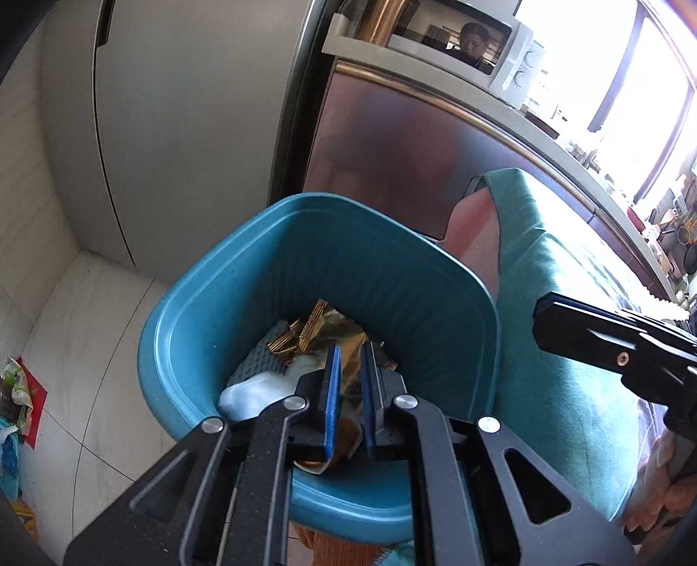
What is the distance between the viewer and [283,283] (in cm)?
24.5

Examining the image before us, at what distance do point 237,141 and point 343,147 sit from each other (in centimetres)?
21.1

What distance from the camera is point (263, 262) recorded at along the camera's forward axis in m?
0.20

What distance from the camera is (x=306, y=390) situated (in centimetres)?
9.2

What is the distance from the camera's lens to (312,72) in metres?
0.38

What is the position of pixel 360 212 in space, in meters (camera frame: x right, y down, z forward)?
(0.008, -0.055, 0.205)

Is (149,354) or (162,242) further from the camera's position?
(162,242)

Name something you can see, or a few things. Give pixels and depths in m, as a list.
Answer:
- teal cloth (541, 399): 0.102 m
- gold wrapper (317, 335): 0.269 m
- blue bin (244, 278): 0.183 m

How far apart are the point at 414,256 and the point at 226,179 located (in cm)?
43.5

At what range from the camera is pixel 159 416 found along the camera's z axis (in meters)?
0.08

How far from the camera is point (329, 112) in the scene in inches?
17.36

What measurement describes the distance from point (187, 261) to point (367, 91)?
2.096ft

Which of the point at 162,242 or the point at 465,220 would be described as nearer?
the point at 465,220

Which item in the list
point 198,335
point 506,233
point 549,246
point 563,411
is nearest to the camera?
point 563,411

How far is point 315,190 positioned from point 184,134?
32.1 cm

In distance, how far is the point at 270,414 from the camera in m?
0.07

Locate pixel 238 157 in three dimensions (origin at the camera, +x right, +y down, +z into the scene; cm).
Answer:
(-20.8, -23.1, 43.0)

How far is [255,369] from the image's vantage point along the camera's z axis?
25.1 cm
